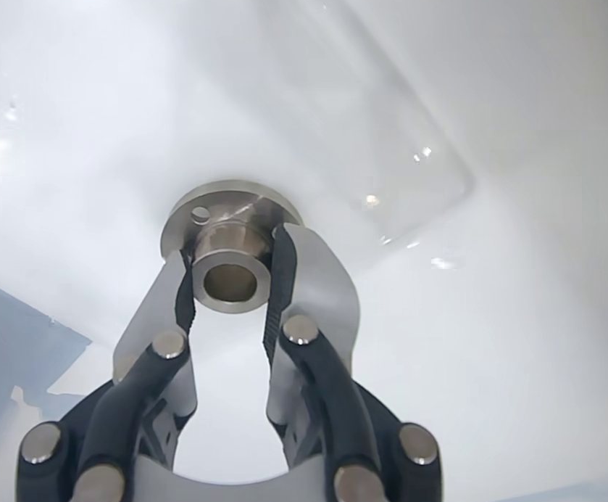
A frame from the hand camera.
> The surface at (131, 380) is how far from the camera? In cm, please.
7.3 cm
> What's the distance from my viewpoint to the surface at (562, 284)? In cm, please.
17.5 cm
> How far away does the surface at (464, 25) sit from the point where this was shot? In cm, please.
11.0 cm
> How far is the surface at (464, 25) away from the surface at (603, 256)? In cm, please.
12.2 cm
